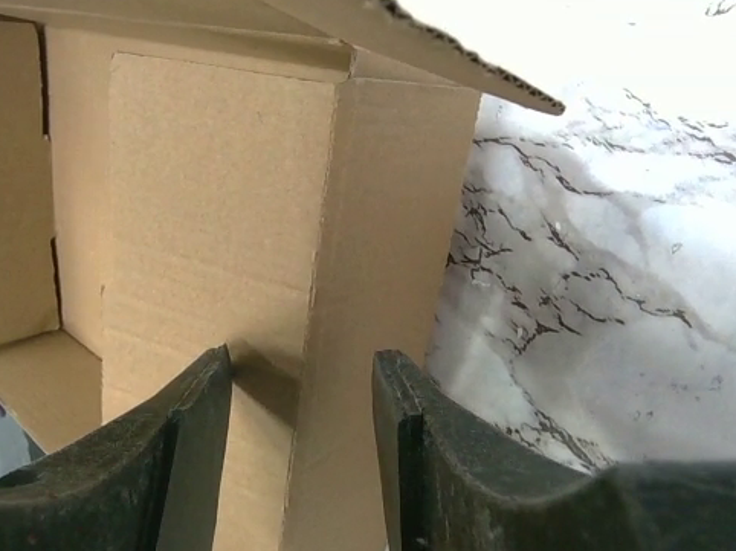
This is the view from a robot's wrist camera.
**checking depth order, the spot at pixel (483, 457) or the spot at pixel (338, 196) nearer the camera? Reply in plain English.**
In this photo, of the spot at pixel (483, 457) and the spot at pixel (338, 196), the one closer to the camera is the spot at pixel (483, 457).

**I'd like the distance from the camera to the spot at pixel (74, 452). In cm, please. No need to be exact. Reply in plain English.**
The camera sees the spot at pixel (74, 452) at a depth of 8cm.

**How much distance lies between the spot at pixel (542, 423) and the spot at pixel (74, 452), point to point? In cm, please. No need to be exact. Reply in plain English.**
The real-world distance between the spot at pixel (542, 423) and the spot at pixel (74, 452) is approximately 14cm.

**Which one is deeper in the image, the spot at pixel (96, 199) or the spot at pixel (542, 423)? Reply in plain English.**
In this photo, of the spot at pixel (542, 423) and the spot at pixel (96, 199), the more distant one is the spot at pixel (96, 199).

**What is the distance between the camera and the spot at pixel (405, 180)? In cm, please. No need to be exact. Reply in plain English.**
The spot at pixel (405, 180) appears at a camera distance of 15cm.

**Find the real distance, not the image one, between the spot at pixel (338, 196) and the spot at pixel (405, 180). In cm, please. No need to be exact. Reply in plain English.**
distance from the spot at pixel (338, 196) to the spot at pixel (405, 180) is roughly 3cm

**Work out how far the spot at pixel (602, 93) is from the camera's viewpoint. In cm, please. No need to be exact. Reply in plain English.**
From the look of it, the spot at pixel (602, 93) is 18cm from the camera.

